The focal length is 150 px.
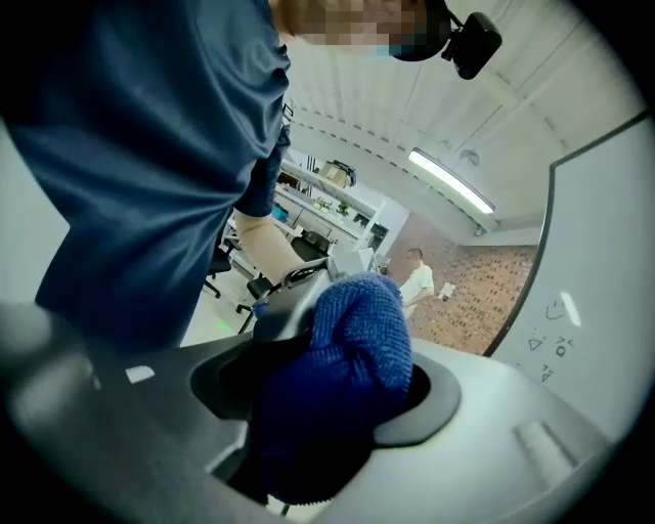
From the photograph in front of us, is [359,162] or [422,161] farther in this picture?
[359,162]

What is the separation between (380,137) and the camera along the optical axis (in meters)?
1.80

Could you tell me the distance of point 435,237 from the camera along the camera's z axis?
3.80m

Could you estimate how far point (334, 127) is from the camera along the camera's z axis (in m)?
2.05

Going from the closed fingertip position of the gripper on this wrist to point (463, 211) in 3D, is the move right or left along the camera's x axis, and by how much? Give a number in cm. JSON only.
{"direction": "right", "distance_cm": 248.9}

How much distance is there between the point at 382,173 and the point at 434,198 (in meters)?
1.05

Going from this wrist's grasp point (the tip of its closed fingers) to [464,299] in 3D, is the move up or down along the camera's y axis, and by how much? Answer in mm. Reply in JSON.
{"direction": "down", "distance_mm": 626}

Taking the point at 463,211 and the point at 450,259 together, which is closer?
the point at 463,211

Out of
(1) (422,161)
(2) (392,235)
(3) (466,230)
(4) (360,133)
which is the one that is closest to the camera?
(1) (422,161)

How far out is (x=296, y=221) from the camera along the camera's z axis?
2568mm

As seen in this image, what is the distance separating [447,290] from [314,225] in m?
2.67

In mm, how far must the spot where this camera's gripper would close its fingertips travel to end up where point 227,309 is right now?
2706

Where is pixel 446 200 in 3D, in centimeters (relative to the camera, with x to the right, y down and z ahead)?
(215.5, -100.0, 225.6)

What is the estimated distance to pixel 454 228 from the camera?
7.940 feet

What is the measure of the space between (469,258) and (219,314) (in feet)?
14.01

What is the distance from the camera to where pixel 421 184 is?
2290 mm

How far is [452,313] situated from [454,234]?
1.48 m

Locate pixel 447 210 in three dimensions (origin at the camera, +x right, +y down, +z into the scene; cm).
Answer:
(222.2, -83.6, 233.1)

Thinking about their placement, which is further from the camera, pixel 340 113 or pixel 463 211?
pixel 463 211

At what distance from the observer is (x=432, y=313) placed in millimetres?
2487

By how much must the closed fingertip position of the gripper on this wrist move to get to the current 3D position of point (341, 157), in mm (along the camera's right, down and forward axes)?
(307, -1923, 2521)

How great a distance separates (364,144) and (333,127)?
583 millimetres

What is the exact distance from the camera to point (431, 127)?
1194 millimetres

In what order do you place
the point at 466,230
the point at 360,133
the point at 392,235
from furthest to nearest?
1. the point at 392,235
2. the point at 466,230
3. the point at 360,133

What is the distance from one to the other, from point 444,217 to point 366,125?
2.09m

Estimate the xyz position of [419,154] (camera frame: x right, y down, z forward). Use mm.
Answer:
(1137, -1243, 1514)

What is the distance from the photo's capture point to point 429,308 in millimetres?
2652
